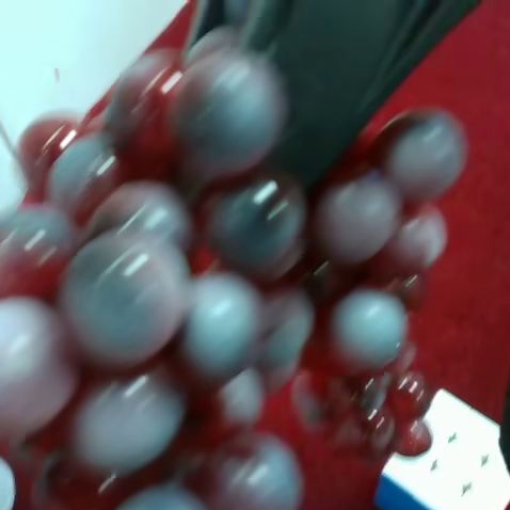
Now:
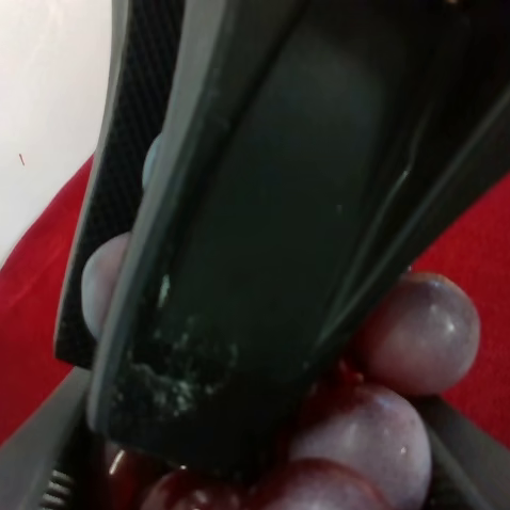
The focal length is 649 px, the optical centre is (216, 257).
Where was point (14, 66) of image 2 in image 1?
out of view
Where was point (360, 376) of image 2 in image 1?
on the gripper
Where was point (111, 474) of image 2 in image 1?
on the gripper
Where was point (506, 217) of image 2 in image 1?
out of view
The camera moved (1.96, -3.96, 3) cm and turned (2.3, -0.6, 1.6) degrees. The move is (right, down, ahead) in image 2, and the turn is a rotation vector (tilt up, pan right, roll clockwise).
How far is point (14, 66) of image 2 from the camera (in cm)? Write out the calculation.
Match in image 1: out of view, so can't triangulate
Estimated depth ≈ 47.9 cm
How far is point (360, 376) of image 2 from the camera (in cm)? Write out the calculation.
Match in image 1: it moves with the camera, so can't triangulate
Estimated depth ≈ 9.4 cm
